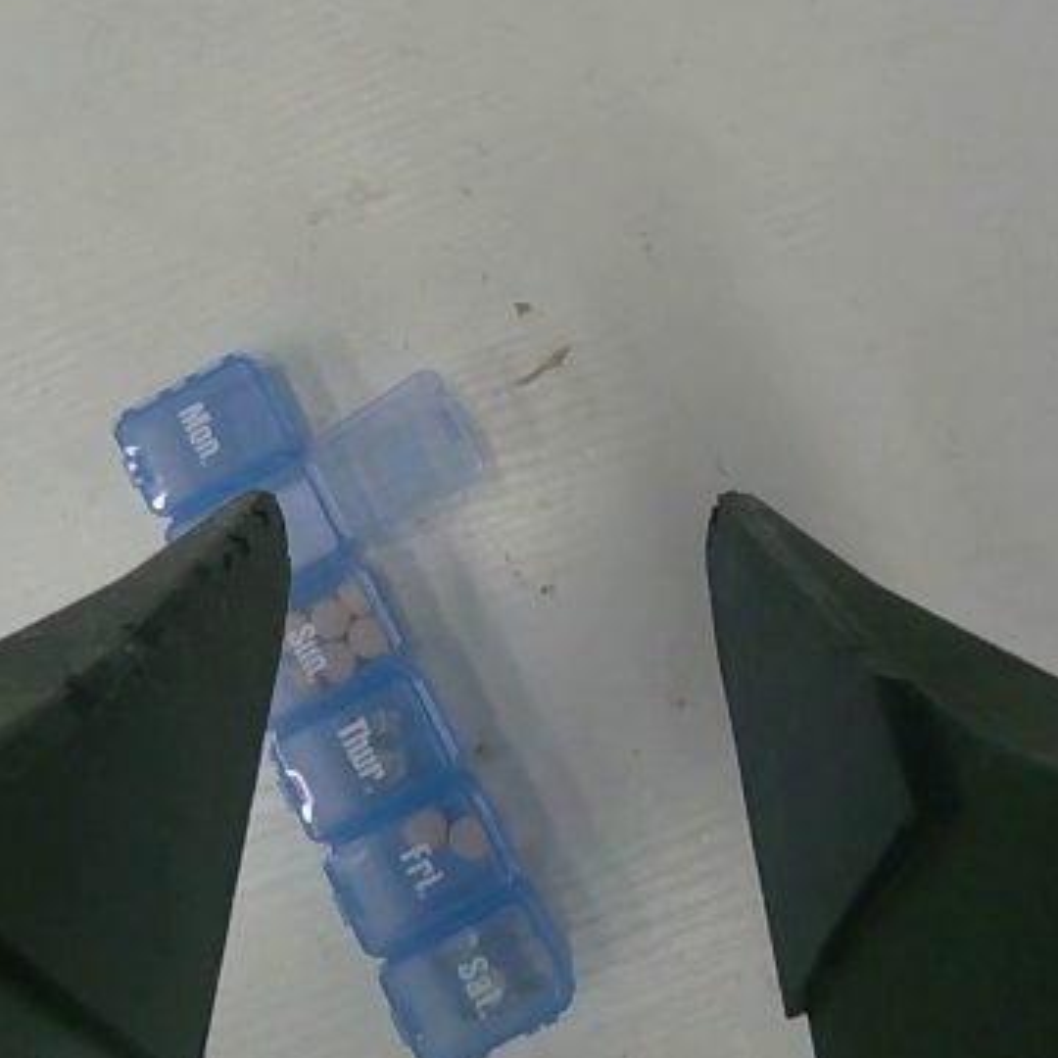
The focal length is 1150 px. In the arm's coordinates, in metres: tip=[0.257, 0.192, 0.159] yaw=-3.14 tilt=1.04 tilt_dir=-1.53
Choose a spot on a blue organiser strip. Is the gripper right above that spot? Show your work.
Blue organiser strip: at (436, 900)
Where the gripper would land: (541, 540)
Gap right in the picture ≈ -0.023 m
Gap up in the picture ≈ -0.082 m
Picture right, in the arm's axes = (cos(yaw), sin(yaw)) = (cos(-3.14), sin(-3.14)) = (-1.000, -0.002)
Picture up, in the arm's axes = (-sin(yaw), cos(yaw)) = (0.002, -1.000)
Move = gap right * picture right + gap up * picture up = -0.023 * (-1.000, -0.002) + (-0.082) * (0.002, -1.000) = (0.023, 0.082) m
Goal = tip + move = (0.257, 0.192) + (0.023, 0.082) = (0.280, 0.274) m
Distance to move = sqrt(0.023^2 + 0.082^2) = 0.085 m
Lined up (within 0.02 m)? 0.085 >= 0.02, so no
